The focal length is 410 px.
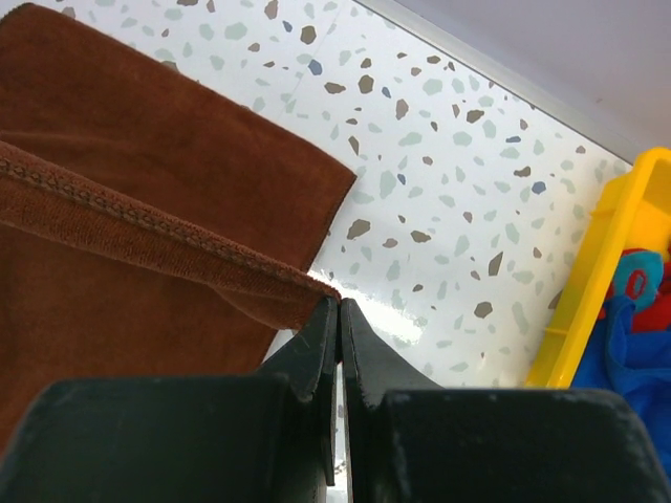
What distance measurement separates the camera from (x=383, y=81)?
15.48 inches

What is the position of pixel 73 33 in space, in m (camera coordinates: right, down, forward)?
(-0.230, -0.191, 0.346)

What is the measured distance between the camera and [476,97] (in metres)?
0.406

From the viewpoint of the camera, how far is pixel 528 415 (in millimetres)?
32

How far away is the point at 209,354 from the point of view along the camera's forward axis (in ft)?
1.130

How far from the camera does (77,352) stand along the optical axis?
0.329 meters

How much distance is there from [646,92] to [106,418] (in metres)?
0.500

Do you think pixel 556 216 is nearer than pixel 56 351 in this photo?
No

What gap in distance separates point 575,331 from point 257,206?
287 millimetres

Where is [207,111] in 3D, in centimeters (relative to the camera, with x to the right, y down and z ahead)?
(-12.1, -12.9, 36.1)

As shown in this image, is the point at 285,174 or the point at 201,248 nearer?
the point at 201,248

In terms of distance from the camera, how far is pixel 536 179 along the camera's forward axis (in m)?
0.409

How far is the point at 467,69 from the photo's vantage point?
0.407 meters

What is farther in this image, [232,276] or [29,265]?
[29,265]

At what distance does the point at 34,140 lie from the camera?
0.332 metres

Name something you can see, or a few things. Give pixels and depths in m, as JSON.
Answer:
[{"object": "hem", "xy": [126, 215], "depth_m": 0.147}]

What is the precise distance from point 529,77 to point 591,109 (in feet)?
0.248

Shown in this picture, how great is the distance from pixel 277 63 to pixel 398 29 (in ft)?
0.410
